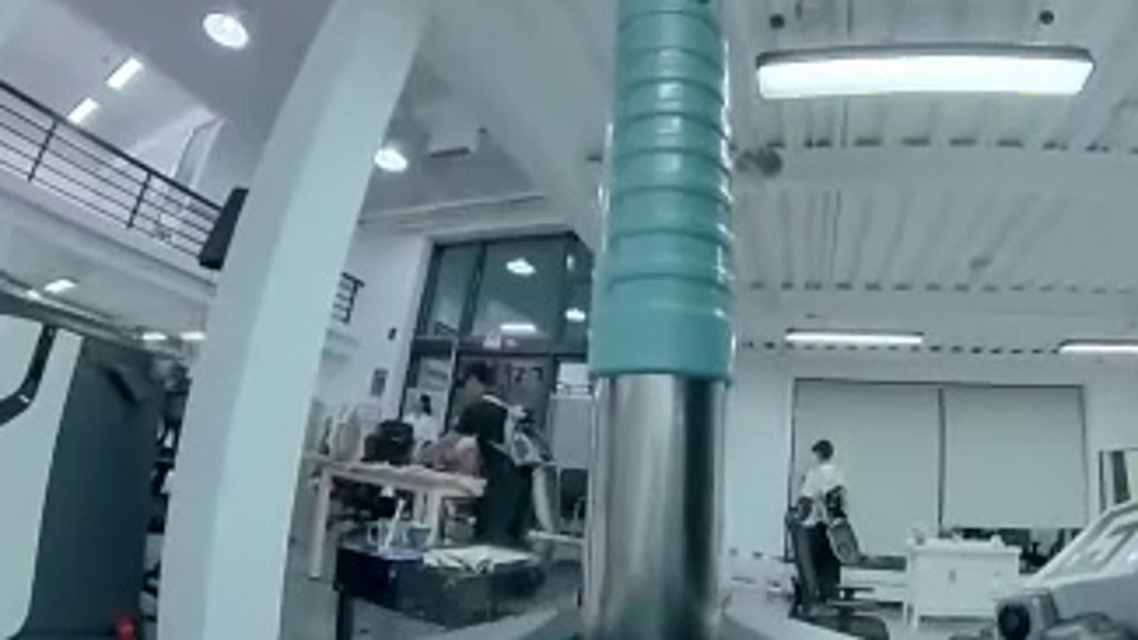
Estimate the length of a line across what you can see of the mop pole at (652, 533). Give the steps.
Real size ≈ 2.1 cm
Opposite edges: (589, 532), (719, 536)
Size in the image = √((719 - 589)² + (536 - 532)²) = 130 px
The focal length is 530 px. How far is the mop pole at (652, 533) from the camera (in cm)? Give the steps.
Distance = focal length × real size / size in the image = 530 × 2.1 / 130 = 8.6 cm
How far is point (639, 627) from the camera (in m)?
0.076
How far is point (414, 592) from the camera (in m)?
1.358
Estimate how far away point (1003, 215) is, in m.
2.710
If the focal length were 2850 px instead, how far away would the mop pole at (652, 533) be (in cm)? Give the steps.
Distance = focal length × real size / size in the image = 2850 × 2.1 / 130 = 46.0 cm
